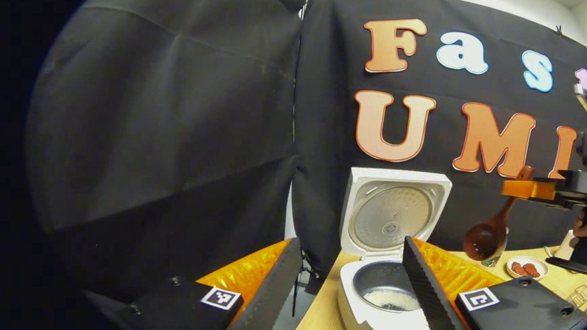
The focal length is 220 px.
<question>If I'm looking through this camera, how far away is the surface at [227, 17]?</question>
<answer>~0.485 metres.</answer>
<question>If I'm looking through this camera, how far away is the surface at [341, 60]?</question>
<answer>~0.885 metres.</answer>
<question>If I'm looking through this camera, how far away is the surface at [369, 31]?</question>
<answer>~0.773 metres.</answer>
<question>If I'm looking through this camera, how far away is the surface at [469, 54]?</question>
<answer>~0.582 metres.</answer>
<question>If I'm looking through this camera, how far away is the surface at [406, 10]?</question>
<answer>~0.672 metres.</answer>
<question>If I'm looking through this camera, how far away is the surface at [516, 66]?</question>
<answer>~0.465 metres.</answer>
